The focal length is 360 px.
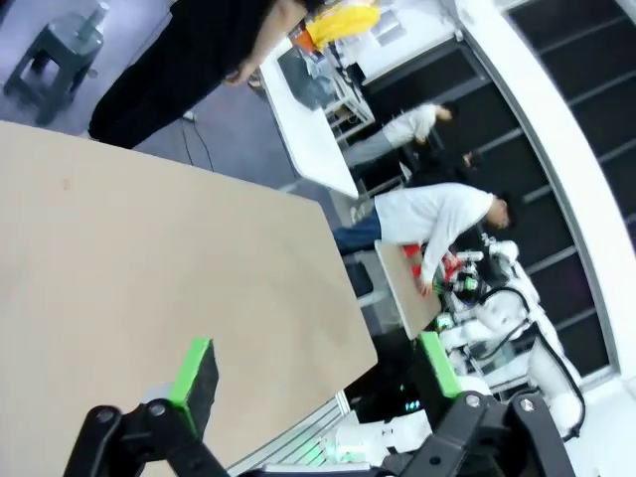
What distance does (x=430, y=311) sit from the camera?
96.78 inches

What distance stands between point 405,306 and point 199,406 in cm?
201.9

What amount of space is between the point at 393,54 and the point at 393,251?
9.583 ft

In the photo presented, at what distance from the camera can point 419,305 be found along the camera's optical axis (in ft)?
7.513

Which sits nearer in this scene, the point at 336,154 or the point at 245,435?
the point at 245,435

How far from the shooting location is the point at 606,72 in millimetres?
2770

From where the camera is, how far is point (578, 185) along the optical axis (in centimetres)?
301.0

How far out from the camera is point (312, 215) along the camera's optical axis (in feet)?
3.918

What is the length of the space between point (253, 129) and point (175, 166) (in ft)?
8.160

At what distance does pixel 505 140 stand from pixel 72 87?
3899 mm

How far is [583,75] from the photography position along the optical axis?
292.0 cm

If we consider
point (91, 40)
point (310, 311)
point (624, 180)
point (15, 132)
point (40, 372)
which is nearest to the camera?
point (40, 372)

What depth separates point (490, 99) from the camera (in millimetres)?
3521

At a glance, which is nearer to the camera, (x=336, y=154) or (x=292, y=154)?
(x=292, y=154)

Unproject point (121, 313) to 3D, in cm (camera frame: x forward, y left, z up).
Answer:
(47.0, 28.7, -10.2)

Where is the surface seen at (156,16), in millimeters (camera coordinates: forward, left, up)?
(2266, 1276, 1810)

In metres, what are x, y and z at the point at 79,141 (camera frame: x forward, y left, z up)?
(0.502, 0.401, 0.173)

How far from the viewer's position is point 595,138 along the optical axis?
292.2 cm

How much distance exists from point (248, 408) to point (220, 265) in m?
0.285

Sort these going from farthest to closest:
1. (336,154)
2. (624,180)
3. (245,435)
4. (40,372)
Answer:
(624,180) → (336,154) → (245,435) → (40,372)

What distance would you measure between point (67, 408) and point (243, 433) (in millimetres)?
320

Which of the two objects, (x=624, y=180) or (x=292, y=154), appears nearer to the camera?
(x=292, y=154)

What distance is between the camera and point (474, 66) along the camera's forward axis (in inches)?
141.05
